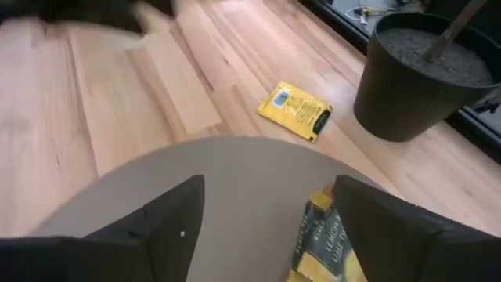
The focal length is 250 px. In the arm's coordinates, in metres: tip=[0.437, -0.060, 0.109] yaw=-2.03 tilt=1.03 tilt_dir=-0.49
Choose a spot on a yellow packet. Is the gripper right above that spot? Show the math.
Yellow packet: at (300, 112)
Going straight down, the gripper lands at: (255, 258)
Gap right in the picture ≈ 0.054 m
Gap up in the picture ≈ 0.159 m
Picture right, in the arm's axes = (cos(yaw), sin(yaw)) = (cos(-2.03), sin(-2.03)) = (-0.443, -0.896)
Picture up, in the arm's axes = (-sin(yaw), cos(yaw)) = (0.896, -0.443)
Move = gap right * picture right + gap up * picture up = 0.054 * (-0.443, -0.896) + 0.159 * (0.896, -0.443) = (0.119, -0.119) m
New position = tip + move = (0.437, -0.060) + (0.119, -0.119) = (0.556, -0.179) m
Distance to move = sqrt(0.119^2 + (-0.119)^2) = 0.168 m
Lined up (within 0.02 m)? 0.168 >= 0.02, so no
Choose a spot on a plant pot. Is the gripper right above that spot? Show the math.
Plant pot: at (405, 100)
Going straight down, the gripper lands at: (255, 258)
Gap right in the picture ≈ 0.138 m
Gap up in the picture ≈ 0.123 m
Picture right, in the arm's axes = (cos(yaw), sin(yaw)) = (cos(-2.03), sin(-2.03)) = (-0.443, -0.896)
Picture up, in the arm's axes = (-sin(yaw), cos(yaw)) = (0.896, -0.443)
Move = gap right * picture right + gap up * picture up = 0.138 * (-0.443, -0.896) + 0.123 * (0.896, -0.443) = (0.049, -0.178) m
New position = tip + move = (0.437, -0.060) + (0.049, -0.178) = (0.486, -0.238) m
Distance to move = sqrt(0.049^2 + (-0.178)^2) = 0.185 m
Lined up (within 0.02 m)? 0.185 >= 0.02, so no
